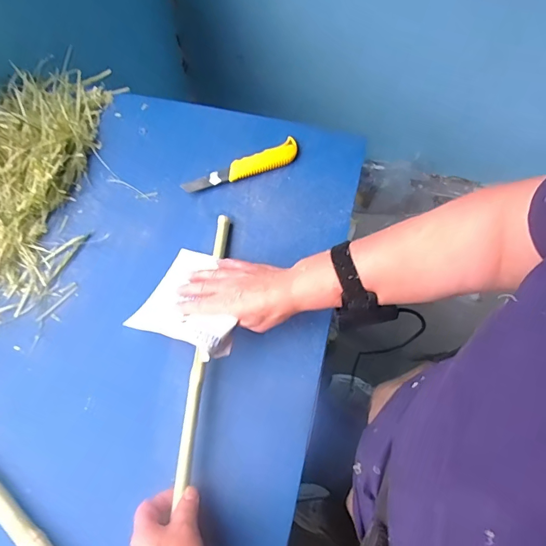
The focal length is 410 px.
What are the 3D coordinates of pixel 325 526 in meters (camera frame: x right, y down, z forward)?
(0.146, 0.701, 1.141)

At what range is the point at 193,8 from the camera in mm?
1183

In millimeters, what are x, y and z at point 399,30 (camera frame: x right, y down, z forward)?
(322, -615, 1048)

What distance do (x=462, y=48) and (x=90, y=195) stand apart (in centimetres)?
98.4

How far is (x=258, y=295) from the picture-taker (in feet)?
1.497

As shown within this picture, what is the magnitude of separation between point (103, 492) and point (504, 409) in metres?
0.445

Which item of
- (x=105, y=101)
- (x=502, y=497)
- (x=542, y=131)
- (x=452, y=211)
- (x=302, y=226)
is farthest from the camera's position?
(x=542, y=131)

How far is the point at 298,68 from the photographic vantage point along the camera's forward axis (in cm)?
131.3

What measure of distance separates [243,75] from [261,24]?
0.719 ft

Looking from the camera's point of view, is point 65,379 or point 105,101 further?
point 105,101

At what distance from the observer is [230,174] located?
0.630m

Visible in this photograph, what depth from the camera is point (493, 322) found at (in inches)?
9.61

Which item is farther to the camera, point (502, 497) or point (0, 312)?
point (0, 312)

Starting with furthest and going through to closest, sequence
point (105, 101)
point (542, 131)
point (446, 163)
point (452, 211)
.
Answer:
point (446, 163) → point (542, 131) → point (105, 101) → point (452, 211)

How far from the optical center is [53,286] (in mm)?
567

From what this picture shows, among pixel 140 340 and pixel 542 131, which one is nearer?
pixel 140 340

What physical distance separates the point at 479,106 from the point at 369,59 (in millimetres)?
375

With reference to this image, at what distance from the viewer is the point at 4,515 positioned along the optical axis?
0.450 metres

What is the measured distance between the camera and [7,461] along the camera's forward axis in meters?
0.480

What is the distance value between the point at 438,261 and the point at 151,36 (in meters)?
1.219

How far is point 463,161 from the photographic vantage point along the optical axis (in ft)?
5.091

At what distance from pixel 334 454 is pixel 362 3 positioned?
121.1cm

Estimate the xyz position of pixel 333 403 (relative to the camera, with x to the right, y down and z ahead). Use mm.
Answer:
(186, 400, 1268)
